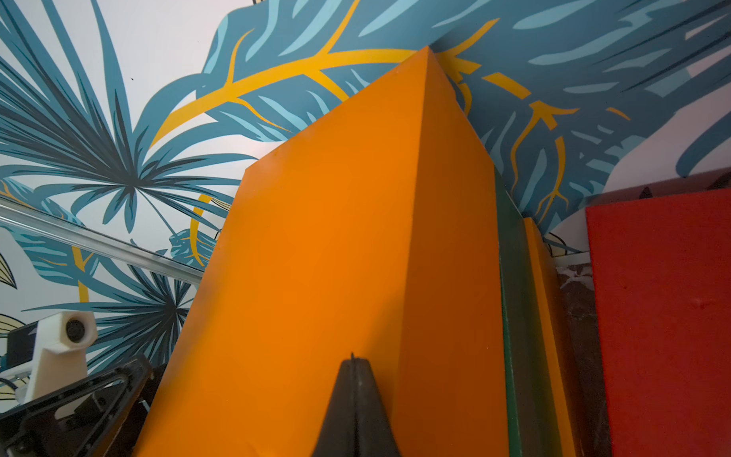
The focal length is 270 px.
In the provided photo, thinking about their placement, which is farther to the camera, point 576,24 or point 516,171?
point 516,171

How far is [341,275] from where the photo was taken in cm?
14.1

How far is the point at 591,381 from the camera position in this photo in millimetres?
326

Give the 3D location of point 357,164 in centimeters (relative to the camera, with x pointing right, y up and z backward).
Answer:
(-0.6, 3.9, -17.3)

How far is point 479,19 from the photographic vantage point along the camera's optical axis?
0.184m

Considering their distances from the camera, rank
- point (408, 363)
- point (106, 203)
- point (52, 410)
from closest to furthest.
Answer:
point (408, 363) < point (52, 410) < point (106, 203)

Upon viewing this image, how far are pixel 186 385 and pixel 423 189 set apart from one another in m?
0.216

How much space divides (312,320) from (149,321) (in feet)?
2.320

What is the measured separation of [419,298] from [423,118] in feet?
0.312

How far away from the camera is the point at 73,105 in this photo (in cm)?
28.5

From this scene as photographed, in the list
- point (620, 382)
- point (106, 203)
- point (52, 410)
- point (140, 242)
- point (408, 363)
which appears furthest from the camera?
point (140, 242)

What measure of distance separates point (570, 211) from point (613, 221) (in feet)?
0.211

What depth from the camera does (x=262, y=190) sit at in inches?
9.87

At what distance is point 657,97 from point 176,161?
19.59 inches

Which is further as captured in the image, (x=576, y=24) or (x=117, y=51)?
(x=117, y=51)

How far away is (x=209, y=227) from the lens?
494 millimetres

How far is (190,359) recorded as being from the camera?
20.8 cm

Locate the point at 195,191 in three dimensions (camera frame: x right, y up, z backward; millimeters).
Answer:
(-265, 53, -402)

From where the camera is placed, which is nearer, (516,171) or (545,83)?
(545,83)

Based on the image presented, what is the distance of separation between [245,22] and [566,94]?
26.0 cm

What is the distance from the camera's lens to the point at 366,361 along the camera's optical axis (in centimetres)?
9.2

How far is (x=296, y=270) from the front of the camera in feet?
0.548

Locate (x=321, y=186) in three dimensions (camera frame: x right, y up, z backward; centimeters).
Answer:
(-3.2, 2.8, -18.9)
